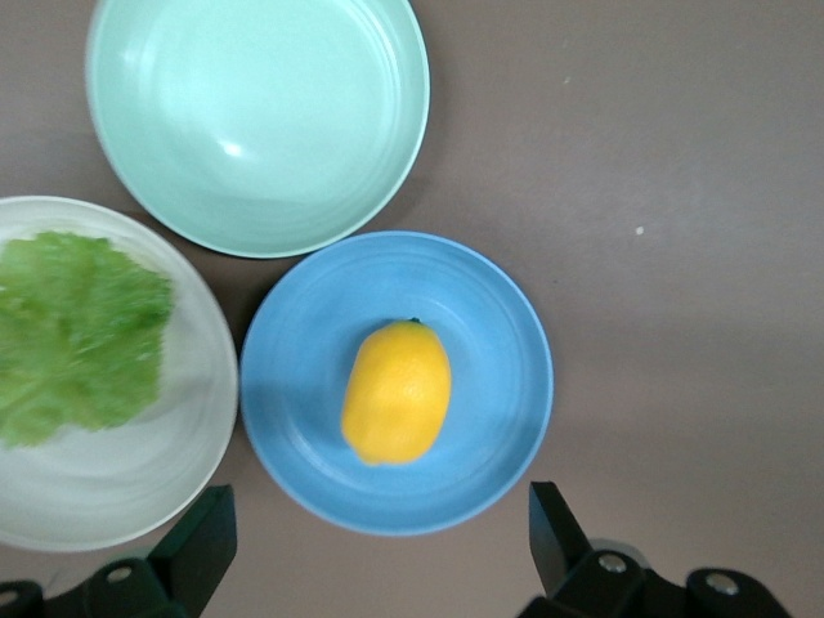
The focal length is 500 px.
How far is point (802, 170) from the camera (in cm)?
32.6
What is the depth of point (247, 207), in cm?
31.4
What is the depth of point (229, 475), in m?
0.35
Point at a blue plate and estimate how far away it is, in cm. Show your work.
Location: (509, 322)
Endpoints: (241, 383), (552, 383)
Size in the image = 552 − 241 = 311 px
Real size ≈ 19.7 cm
Depth = focal length × real size / size in the image = 500 × 19.7 / 311 = 31.7 cm
